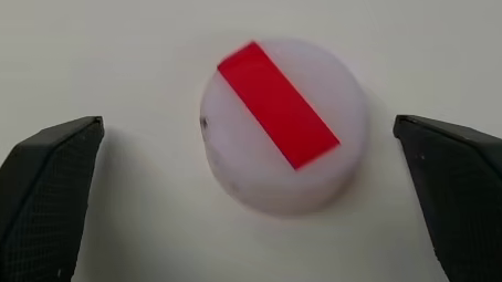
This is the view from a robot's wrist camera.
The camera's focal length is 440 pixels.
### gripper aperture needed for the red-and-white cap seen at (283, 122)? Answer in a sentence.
From the image, the width of the red-and-white cap seen at (283, 122) is estimated at 1.4 inches.

